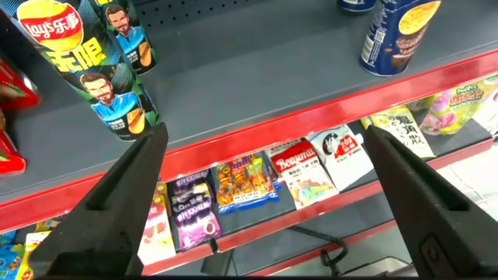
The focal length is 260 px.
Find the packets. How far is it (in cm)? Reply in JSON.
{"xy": [299, 168], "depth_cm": 71.0}
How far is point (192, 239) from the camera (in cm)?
65.4
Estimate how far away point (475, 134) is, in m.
0.776
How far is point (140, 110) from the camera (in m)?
0.312
